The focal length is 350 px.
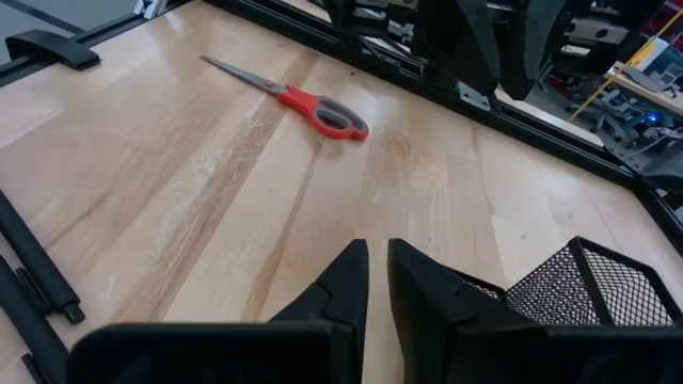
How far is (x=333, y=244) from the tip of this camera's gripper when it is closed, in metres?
0.15

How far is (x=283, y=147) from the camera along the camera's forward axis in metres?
0.32

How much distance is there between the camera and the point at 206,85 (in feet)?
1.11

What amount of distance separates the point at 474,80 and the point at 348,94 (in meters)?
0.28

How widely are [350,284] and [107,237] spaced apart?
0.19 meters

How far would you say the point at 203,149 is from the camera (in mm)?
278

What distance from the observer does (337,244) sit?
10.26 inches

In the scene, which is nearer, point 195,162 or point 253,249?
point 253,249

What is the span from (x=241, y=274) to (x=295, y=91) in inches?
8.77

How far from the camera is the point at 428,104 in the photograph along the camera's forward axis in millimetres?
496

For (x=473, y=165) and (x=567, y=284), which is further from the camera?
(x=473, y=165)

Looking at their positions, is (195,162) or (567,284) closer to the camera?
(567,284)

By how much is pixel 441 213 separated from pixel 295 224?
149 millimetres

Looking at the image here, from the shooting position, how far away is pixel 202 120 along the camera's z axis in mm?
301

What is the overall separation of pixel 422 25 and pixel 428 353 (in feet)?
0.62

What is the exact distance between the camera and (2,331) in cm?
15.6

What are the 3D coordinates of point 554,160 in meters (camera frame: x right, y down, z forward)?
(0.320, -0.049, 0.520)

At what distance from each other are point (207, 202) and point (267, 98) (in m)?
0.16

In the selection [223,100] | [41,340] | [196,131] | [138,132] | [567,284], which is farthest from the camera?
[223,100]

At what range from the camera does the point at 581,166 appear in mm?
538

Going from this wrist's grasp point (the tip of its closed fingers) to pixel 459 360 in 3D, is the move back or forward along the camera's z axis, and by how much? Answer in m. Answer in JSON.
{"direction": "back", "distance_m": 0.054}

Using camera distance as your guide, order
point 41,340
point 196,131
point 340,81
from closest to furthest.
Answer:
point 41,340 → point 196,131 → point 340,81

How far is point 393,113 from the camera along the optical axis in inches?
17.20

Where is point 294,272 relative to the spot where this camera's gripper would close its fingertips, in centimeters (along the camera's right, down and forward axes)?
(-4.3, 3.4, 12.1)

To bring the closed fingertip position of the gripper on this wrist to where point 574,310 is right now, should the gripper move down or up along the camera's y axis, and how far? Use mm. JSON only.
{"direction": "down", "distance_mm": 39}

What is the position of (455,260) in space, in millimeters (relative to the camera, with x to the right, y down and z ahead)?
(95, 58, 294)

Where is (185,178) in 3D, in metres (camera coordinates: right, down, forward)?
(-0.115, -0.010, 0.251)
